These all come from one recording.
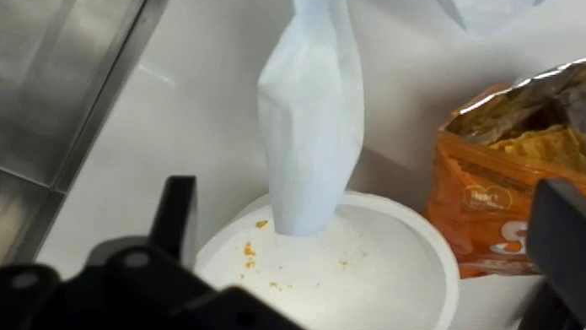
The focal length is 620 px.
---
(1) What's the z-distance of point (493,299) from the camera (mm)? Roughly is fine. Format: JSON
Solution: {"answer_mm": 438}
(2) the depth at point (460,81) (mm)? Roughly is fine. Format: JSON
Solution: {"answer_mm": 345}
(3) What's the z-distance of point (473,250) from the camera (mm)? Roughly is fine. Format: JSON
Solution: {"answer_mm": 325}
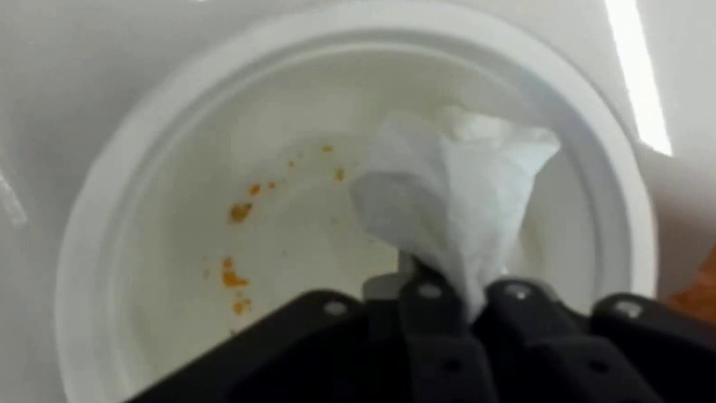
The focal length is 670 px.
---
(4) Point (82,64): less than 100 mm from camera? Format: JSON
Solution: {"answer": false}
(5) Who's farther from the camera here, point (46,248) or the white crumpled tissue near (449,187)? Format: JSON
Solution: {"answer": "point (46,248)"}
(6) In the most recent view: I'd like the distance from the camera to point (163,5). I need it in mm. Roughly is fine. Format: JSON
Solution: {"answer_mm": 192}
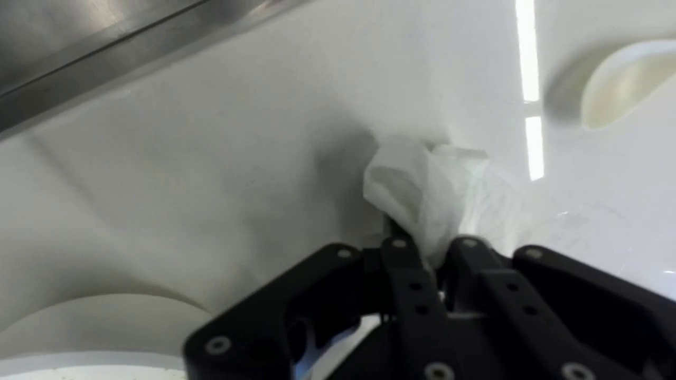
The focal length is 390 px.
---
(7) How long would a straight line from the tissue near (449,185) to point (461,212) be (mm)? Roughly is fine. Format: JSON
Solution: {"answer_mm": 11}
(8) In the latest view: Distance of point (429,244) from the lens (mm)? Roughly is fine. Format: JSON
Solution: {"answer_mm": 133}
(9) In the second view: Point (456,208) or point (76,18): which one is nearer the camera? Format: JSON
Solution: {"answer": "point (456,208)"}
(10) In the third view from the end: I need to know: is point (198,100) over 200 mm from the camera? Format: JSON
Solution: {"answer": true}
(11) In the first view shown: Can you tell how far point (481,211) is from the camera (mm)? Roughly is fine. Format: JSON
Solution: {"answer_mm": 296}
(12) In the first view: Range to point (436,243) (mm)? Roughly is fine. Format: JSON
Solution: {"answer_mm": 336}
